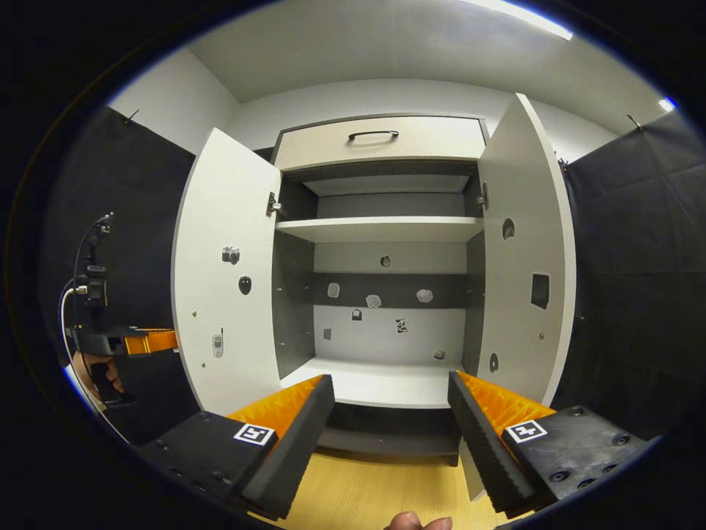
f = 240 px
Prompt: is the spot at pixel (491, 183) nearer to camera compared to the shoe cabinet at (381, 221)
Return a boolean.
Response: true

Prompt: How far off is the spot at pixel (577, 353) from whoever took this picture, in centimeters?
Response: around 57.7 cm

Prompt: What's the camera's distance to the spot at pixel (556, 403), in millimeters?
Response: around 587 mm

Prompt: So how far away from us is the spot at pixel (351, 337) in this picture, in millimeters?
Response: around 745 mm

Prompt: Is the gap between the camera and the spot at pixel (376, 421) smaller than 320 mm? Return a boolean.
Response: false

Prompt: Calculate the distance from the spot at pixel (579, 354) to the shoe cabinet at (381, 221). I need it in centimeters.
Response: around 103.1 cm

